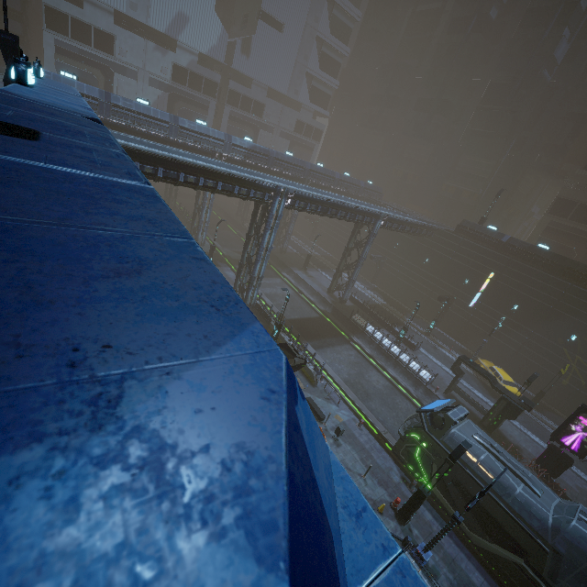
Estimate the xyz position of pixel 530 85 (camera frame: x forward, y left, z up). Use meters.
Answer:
(41.47, -33.50, 29.35)

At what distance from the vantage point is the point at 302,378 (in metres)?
22.5

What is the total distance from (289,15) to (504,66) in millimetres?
37052

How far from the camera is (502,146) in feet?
152

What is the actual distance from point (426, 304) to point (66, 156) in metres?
45.1

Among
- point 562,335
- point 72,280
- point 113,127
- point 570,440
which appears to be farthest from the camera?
point 562,335

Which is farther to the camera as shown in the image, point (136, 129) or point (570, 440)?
point (136, 129)

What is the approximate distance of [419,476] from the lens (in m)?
17.7

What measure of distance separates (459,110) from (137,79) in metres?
54.5

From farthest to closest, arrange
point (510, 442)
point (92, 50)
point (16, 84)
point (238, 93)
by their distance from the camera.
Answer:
point (238, 93)
point (92, 50)
point (510, 442)
point (16, 84)

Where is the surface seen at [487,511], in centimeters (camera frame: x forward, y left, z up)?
(1447, -956, -1074)

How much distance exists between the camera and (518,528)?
13477mm

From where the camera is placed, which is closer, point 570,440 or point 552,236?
point 570,440

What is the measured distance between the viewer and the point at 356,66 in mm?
66125

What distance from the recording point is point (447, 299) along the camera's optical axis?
115ft

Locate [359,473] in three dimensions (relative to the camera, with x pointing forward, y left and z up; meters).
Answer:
(16.88, -3.82, -10.36)

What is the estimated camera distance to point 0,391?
520 millimetres

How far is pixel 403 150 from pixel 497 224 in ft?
76.8

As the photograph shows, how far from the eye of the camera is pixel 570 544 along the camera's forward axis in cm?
1338

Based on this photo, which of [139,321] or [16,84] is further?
[16,84]

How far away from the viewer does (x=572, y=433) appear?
2031 centimetres

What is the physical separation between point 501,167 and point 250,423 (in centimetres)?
6109

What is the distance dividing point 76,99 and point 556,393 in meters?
43.6
